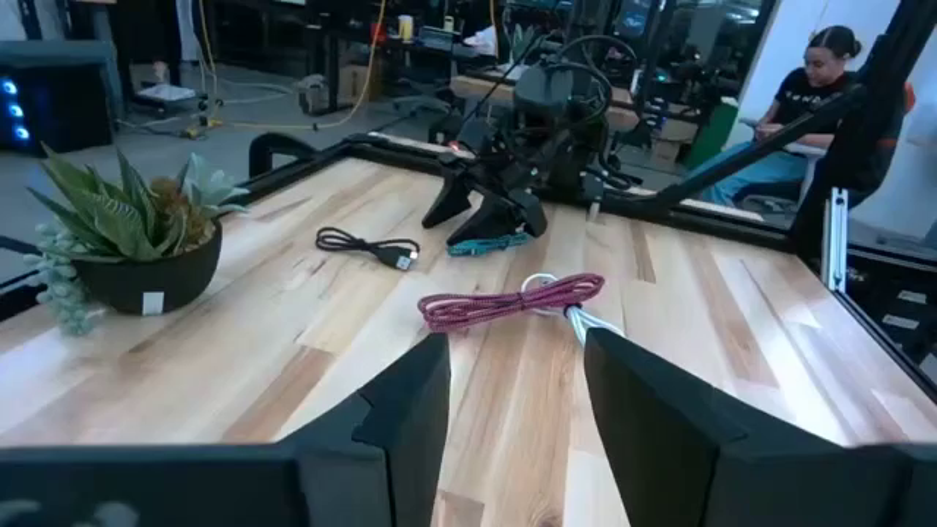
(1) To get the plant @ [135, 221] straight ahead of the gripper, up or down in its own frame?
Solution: down
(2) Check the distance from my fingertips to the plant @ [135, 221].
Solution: 31.2 cm
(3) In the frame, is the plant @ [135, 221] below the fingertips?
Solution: no
